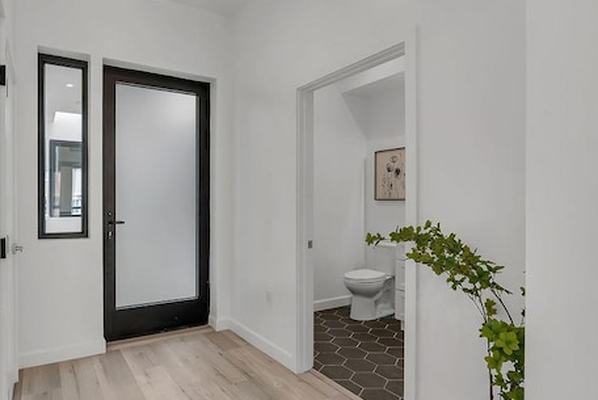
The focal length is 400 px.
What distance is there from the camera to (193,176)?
12.1 ft

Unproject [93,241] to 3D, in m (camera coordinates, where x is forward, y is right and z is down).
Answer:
(2.97, -1.61, 0.33)

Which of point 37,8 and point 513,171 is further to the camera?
point 37,8

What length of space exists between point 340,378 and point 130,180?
2312mm

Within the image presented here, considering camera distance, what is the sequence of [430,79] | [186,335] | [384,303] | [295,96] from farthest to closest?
1. [384,303]
2. [186,335]
3. [295,96]
4. [430,79]

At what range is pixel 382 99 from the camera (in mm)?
4716

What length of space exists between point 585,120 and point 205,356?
9.31ft

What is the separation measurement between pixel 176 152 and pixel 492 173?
2.71m

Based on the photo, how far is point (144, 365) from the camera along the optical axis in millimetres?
2784

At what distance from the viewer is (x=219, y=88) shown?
3.62 meters

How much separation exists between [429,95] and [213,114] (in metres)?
2.27

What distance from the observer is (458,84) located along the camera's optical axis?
1822mm

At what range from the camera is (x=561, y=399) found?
3.08 feet

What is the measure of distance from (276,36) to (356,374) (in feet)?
8.44

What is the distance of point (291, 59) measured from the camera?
2.91m

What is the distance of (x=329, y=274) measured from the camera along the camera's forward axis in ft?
14.8

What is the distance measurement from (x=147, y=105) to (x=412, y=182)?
2.48m

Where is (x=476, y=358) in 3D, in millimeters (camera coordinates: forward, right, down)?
(1745, 739, 669)

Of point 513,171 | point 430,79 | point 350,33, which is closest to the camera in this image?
point 513,171

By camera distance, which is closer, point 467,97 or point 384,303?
point 467,97

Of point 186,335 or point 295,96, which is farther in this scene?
point 186,335

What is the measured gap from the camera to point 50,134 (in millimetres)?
2871

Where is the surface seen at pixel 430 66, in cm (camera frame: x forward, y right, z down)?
(194, 61, -63)
